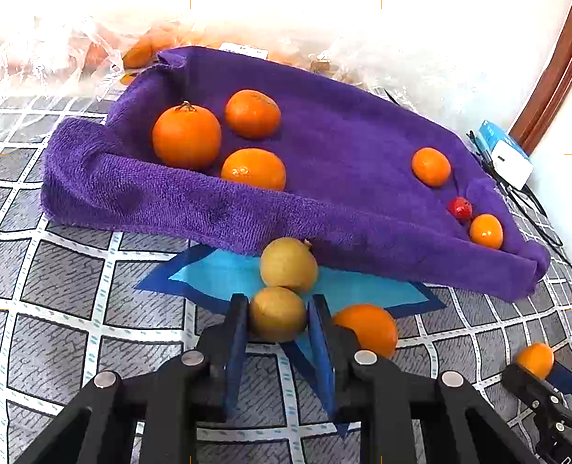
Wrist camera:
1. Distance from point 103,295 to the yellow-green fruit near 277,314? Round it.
~8 cm
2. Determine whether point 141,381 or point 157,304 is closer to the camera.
Point 141,381
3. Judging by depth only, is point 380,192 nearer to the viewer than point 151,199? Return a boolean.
False
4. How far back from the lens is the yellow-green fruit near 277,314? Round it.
~11 cm
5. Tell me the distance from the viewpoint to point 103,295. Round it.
~11 cm
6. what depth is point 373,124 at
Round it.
~29 cm
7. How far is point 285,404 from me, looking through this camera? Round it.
~10 cm
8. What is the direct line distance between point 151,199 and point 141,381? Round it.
~8 cm
